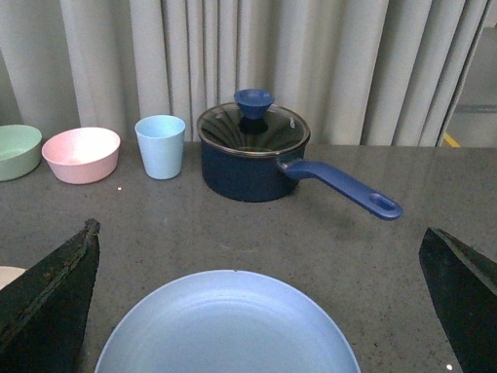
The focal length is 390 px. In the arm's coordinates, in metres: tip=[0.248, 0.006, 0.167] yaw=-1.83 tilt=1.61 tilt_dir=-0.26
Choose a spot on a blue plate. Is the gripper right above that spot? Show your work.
Blue plate: at (225, 328)
Where the gripper would land: below the image
Gap right in the image ≈ -0.014 m
Gap up in the image ≈ 0.181 m
Image right, in the arm's axes = (cos(yaw), sin(yaw)) = (cos(-1.83), sin(-1.83)) = (-0.256, -0.967)
Image up, in the arm's axes = (-sin(yaw), cos(yaw)) = (0.967, -0.256)
Move = gap right × image right + gap up × image up = -0.014 × (-0.256, -0.967) + 0.181 × (0.967, -0.256) = (0.179, -0.033) m
Target = tip + move = (0.248, 0.006) + (0.179, -0.033) = (0.427, -0.027) m
Length of the move = √(0.179² + (-0.033)²) = 0.182 m
Lined up (within 0.02 m)? 0.182 ≥ 0.02, so no
